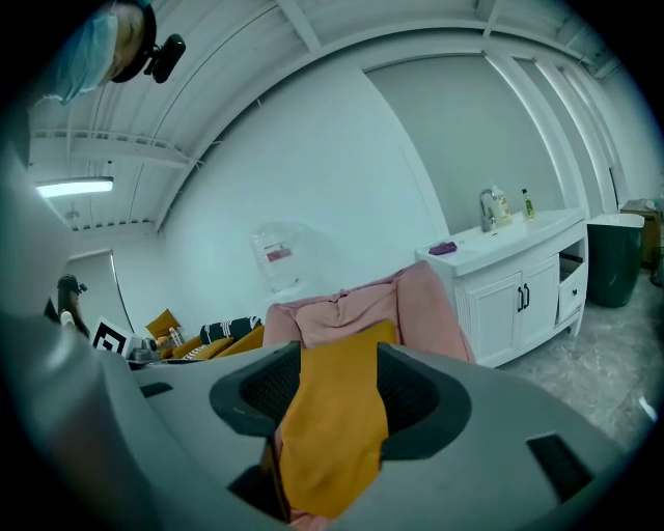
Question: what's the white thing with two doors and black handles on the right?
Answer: It's a white vanity cabinet with a sink top and a faucet.

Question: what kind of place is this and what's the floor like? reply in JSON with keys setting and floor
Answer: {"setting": "indoor room with white walls and a white beamed ceiling", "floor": "grey, marble-look"}

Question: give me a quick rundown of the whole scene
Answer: Wide fisheye view of a white room with a beamed ceiling, with a dark gripper holding or covering a mustard-yellow cloth up front. Behind it is a pink upholstered seat or draped fabric, with a white sink vanity and a dark green tub-like container to the right. On the left there are yellow and patterned cushions, plus people wearing head-mounted gear.

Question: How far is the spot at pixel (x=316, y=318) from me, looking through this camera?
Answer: 20.9 in

